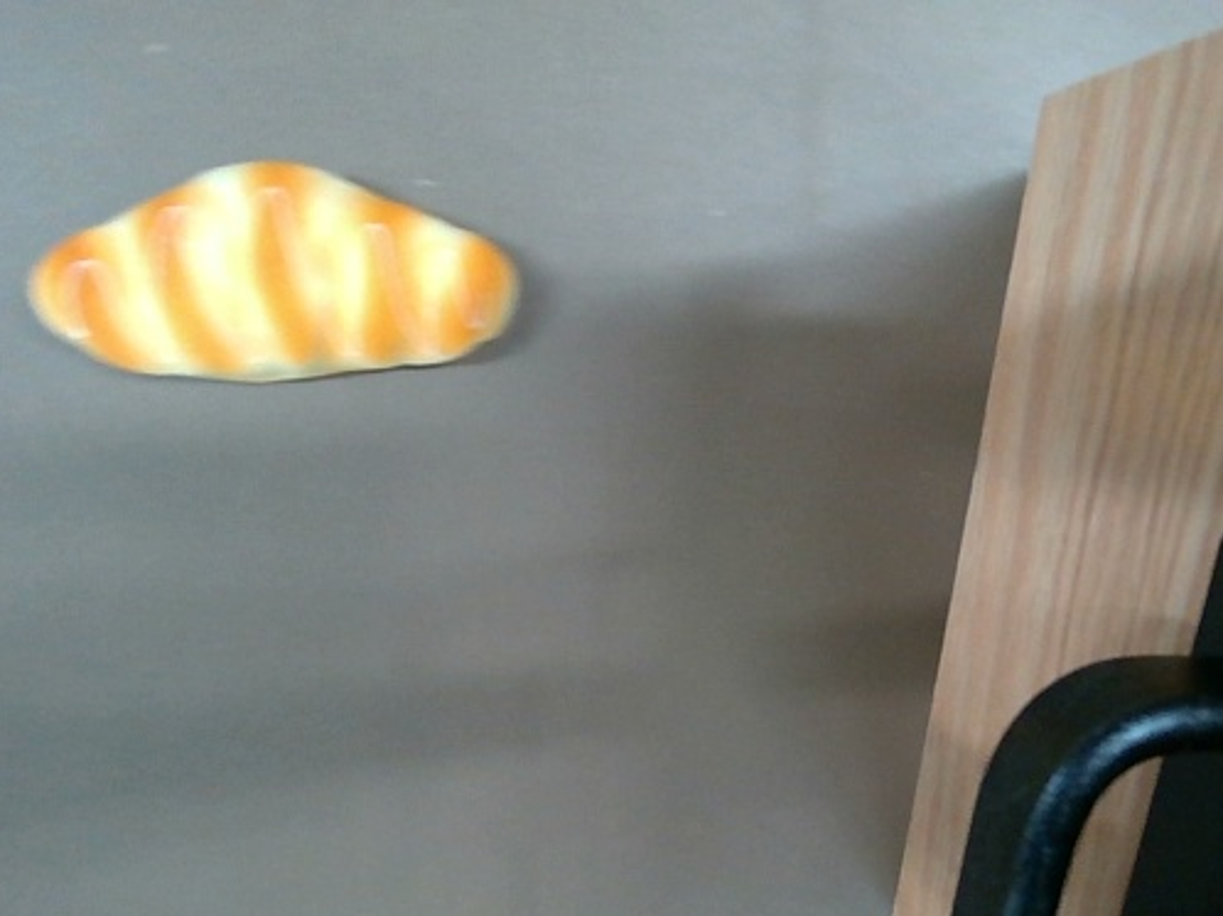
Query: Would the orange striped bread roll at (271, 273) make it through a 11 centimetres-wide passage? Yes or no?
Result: yes
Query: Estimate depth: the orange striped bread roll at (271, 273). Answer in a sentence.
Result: In camera coordinates, the orange striped bread roll at (271, 273) has a depth of 0.277 metres.
